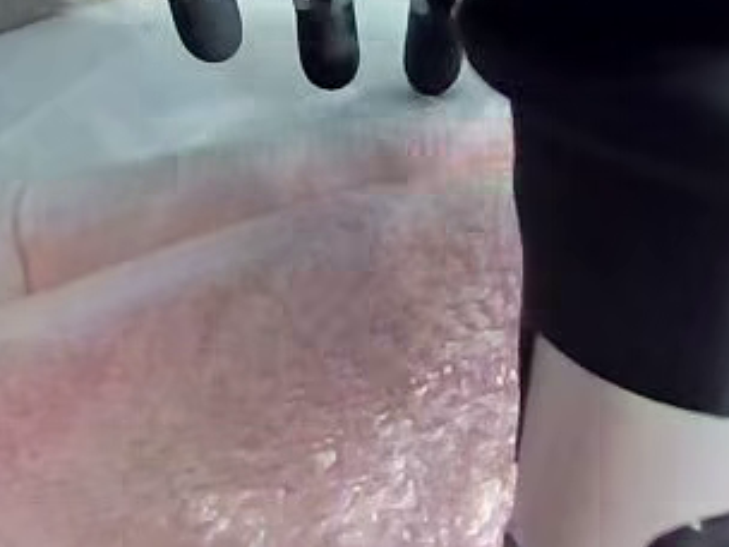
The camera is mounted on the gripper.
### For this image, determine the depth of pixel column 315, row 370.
The camera is 0.135 meters from pixel column 315, row 370.

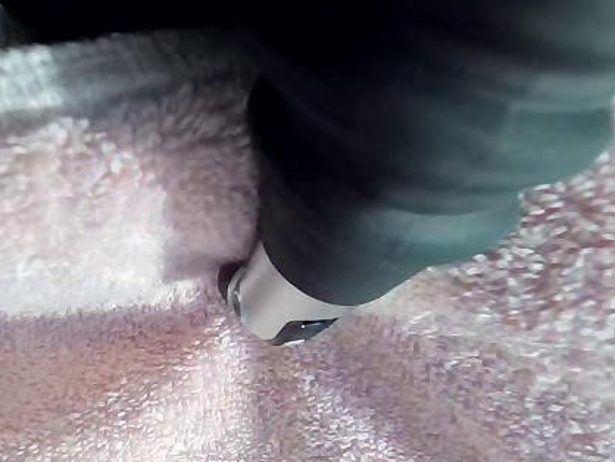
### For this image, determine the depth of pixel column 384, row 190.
The camera is 0.068 meters from pixel column 384, row 190.

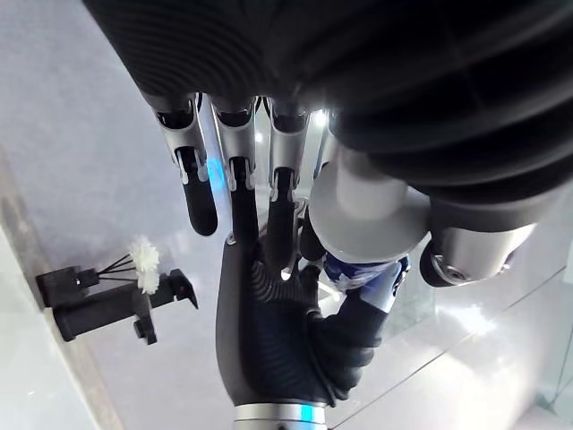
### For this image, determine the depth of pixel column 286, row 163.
The camera is 0.134 meters from pixel column 286, row 163.

